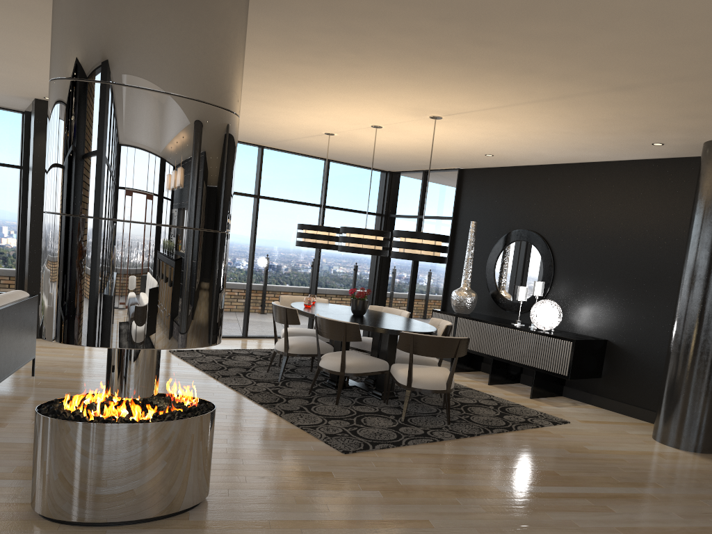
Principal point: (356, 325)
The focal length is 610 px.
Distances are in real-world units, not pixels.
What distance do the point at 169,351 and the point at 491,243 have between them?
438cm

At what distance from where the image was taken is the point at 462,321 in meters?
7.82

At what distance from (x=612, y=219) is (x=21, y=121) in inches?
290

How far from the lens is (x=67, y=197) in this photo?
2764mm

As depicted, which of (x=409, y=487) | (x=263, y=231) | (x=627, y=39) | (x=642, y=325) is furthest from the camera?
(x=263, y=231)

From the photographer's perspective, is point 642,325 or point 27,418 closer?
point 27,418

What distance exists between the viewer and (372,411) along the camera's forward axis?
558 centimetres

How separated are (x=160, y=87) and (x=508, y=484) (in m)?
3.21

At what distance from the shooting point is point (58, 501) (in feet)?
9.65

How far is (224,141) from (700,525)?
363 cm

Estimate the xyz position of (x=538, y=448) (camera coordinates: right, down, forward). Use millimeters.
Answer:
(1509, 1017, 5075)

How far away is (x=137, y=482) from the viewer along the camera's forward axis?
3.01 m

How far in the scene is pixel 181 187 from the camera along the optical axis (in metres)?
2.89

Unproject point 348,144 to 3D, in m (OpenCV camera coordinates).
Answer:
(-0.09, -2.27, 7.71)

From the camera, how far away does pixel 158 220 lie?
112 inches

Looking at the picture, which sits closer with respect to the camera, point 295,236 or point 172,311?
point 172,311

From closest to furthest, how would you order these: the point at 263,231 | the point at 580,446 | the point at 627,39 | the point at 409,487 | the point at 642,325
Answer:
the point at 627,39 → the point at 409,487 → the point at 580,446 → the point at 642,325 → the point at 263,231

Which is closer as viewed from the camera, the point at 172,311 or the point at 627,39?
the point at 172,311

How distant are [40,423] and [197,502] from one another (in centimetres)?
88

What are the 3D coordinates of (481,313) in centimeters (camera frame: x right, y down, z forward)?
(171, -17, 835)

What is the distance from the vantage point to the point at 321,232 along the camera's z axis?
276 inches

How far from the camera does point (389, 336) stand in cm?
606

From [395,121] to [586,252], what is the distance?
2.76 m
